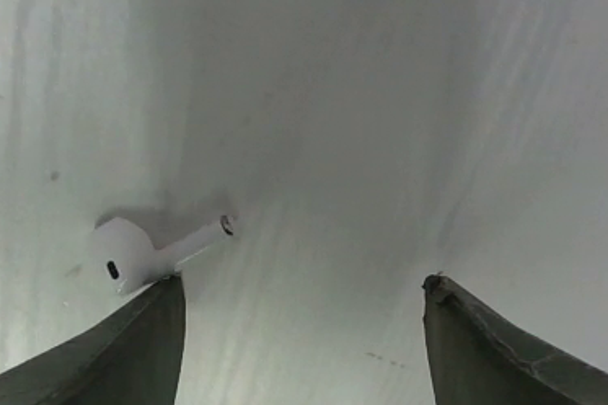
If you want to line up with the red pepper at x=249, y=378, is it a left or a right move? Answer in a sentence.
I can't tell, because I don't see any red pepper.

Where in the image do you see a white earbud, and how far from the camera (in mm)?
x=132, y=252, 140 millimetres

